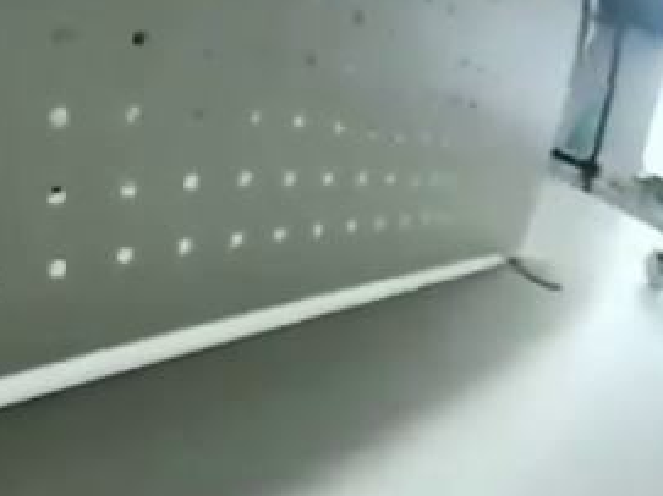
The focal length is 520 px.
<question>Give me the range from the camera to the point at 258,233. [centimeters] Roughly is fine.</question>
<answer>22</answer>
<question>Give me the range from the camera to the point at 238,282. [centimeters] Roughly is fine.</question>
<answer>22</answer>
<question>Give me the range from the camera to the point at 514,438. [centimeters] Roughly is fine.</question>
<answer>22</answer>
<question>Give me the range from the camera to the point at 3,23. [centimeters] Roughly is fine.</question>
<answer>11</answer>
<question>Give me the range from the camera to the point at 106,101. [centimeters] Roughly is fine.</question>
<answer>15</answer>
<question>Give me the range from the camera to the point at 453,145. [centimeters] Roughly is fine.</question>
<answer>32</answer>
